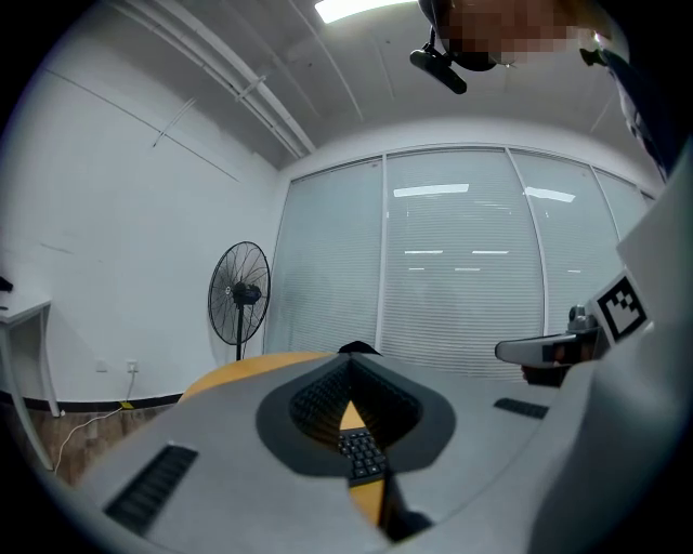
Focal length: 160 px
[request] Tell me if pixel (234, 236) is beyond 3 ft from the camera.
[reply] Yes.
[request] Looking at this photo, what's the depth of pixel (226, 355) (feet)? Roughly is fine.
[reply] 4 ft.
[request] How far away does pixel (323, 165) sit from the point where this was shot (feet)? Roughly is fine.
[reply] 5 ft.
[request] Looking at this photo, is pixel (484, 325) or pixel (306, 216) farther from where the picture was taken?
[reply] Pixel (306, 216).
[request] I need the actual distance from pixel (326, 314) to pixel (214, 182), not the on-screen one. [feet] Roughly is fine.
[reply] 5 ft.
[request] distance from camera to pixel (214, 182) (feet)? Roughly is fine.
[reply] 4 ft.
